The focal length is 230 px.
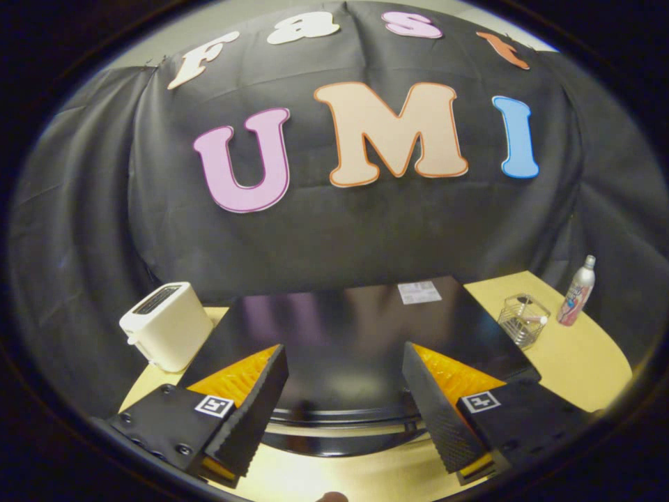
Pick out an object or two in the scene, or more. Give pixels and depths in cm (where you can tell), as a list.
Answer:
- pale horizontal bar (343, 431)
- white label (418, 292): 27.1 cm
- tan table (582, 362)
- toaster oven (343, 342): 20.6 cm
- spray bottle (578, 291)
- white pop-up toaster (167, 325): 35.5 cm

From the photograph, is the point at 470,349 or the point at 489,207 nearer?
the point at 470,349

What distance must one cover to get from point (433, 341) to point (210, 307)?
0.754m

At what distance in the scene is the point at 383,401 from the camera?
13.1 cm

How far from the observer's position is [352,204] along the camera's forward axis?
1.754 feet

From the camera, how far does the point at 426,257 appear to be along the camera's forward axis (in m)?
0.576

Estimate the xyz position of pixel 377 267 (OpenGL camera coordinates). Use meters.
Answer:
(0.114, -0.050, -0.599)

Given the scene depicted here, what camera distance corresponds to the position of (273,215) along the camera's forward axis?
0.565 meters

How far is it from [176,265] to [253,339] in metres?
0.627

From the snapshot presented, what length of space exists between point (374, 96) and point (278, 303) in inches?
20.75

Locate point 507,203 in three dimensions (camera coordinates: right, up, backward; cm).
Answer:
(47.9, 16.1, -49.1)

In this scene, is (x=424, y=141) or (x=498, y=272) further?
(x=498, y=272)

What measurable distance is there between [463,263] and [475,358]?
0.496 m

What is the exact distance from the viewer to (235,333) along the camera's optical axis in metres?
0.235

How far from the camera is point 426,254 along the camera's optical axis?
0.571 metres

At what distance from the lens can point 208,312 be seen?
0.641 metres

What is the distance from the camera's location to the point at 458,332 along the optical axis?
0.608ft
